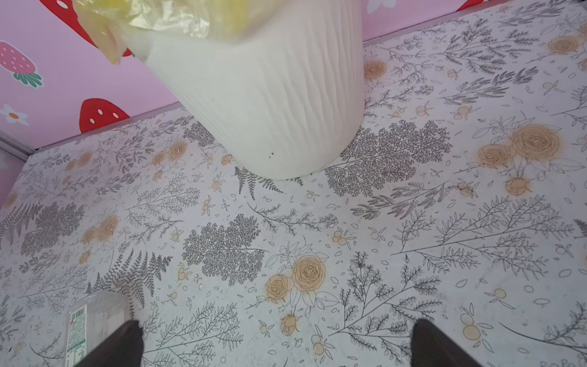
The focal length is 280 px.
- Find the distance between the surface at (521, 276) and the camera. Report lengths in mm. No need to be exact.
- The camera is separated from the surface at (521, 276) by 264 mm.
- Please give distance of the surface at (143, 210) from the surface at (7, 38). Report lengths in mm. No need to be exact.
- The segment joining the surface at (143, 210) and the surface at (7, 38) has a length of 394 mm.
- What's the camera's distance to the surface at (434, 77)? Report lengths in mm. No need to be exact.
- The z-distance from the camera to the surface at (434, 77) is 394 mm.
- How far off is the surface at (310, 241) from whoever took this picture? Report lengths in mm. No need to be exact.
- Measured from the camera, the surface at (310, 241) is 340 mm away.
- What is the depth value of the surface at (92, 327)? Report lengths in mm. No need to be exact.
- The surface at (92, 327) has a depth from the camera of 309 mm.
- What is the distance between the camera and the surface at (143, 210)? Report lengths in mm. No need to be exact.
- In camera coordinates, the surface at (143, 210) has a depth of 453 mm.
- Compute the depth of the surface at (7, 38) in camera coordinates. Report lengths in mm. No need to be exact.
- Along the camera's viewing axis, the surface at (7, 38) is 467 mm out.
